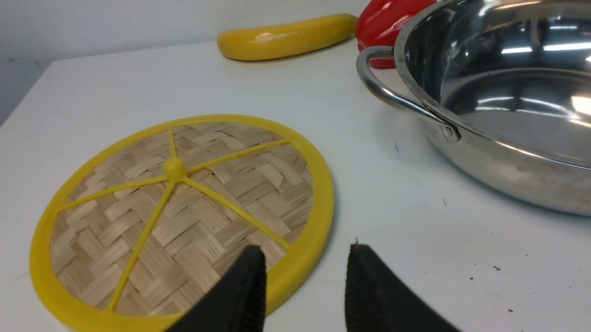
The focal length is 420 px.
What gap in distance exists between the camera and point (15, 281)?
0.930 ft

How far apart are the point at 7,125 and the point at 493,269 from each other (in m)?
0.464

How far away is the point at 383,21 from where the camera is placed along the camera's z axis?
1.362 feet

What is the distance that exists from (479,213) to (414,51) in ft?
0.446

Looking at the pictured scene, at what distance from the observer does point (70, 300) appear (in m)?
0.243

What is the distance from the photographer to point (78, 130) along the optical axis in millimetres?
411

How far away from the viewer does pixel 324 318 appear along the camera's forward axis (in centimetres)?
24.5

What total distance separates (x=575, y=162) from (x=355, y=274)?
0.181m

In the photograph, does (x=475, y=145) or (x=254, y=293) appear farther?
(x=475, y=145)

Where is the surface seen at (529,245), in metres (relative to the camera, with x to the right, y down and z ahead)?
(0.149, 0.048, 0.270)

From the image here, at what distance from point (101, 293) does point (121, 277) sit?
0.013 m

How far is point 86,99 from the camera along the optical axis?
1.486 ft

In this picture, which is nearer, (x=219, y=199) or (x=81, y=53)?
(x=219, y=199)

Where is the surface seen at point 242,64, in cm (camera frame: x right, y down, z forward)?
(-6.3, -12.3, 48.0)

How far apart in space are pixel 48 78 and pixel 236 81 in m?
0.233

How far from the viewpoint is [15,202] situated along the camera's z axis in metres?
0.342

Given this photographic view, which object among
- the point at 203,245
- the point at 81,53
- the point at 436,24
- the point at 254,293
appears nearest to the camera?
the point at 254,293

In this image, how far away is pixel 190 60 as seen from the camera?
1.639 feet

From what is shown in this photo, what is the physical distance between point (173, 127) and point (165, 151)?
0.041 m

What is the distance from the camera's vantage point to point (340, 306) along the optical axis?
9.82 inches

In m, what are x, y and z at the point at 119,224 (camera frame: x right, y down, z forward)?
(-0.117, 0.035, 0.276)

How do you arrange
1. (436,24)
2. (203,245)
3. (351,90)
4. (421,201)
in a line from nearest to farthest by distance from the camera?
(203,245) → (421,201) → (436,24) → (351,90)

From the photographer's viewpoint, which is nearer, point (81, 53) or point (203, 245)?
point (203, 245)
